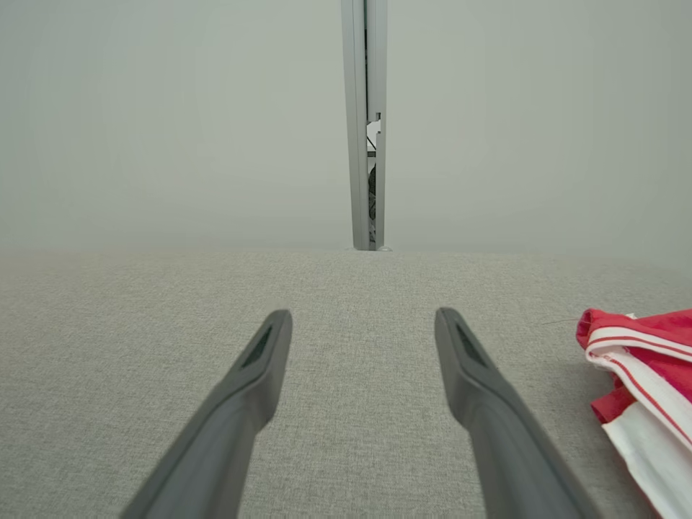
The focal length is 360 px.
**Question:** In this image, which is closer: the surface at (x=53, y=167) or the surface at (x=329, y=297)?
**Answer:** the surface at (x=329, y=297)

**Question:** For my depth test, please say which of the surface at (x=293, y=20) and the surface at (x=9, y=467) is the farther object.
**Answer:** the surface at (x=293, y=20)

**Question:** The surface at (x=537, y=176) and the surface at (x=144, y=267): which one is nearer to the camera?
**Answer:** the surface at (x=144, y=267)

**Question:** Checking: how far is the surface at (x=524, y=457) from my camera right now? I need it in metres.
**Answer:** approx. 0.062 meters

